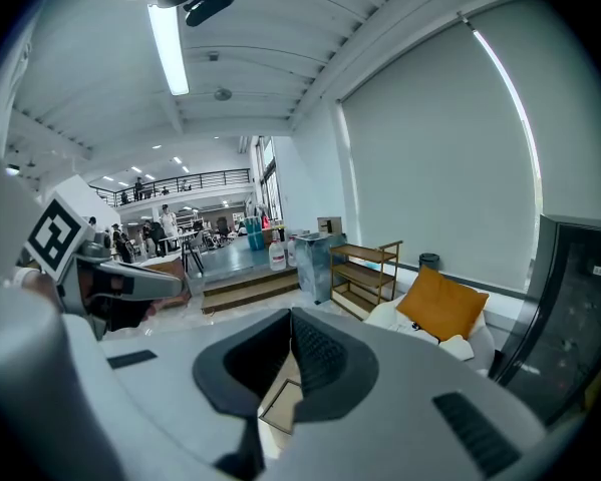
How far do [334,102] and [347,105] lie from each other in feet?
0.704

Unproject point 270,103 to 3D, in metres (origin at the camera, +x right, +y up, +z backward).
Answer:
(-0.446, 2.100, -1.807)

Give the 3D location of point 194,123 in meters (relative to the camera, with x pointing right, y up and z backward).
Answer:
(-1.650, 1.819, -1.681)

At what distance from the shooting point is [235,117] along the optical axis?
1.943 m

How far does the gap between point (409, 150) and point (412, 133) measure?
0.159m

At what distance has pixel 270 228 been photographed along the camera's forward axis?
4.080m

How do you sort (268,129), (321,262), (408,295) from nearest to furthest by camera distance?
(408,295), (321,262), (268,129)

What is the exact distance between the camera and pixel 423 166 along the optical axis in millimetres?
1018

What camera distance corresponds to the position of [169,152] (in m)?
4.456

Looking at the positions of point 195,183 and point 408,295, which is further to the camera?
point 195,183

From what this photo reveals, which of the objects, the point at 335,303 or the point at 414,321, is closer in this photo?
the point at 414,321

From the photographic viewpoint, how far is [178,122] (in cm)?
139.7

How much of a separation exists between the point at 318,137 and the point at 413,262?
1990mm

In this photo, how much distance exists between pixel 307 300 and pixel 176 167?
739.5 cm

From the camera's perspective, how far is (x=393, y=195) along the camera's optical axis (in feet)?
4.496

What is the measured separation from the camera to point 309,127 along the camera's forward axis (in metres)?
2.028

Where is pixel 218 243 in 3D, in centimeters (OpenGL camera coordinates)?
(-296.1, -10.5, -504.8)

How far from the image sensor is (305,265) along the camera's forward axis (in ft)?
6.129

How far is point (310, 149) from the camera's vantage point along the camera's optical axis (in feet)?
7.070

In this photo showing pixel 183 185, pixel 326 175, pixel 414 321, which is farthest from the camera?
pixel 183 185

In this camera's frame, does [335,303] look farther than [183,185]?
No

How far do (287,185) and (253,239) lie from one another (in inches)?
64.28

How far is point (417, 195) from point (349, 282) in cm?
125.8
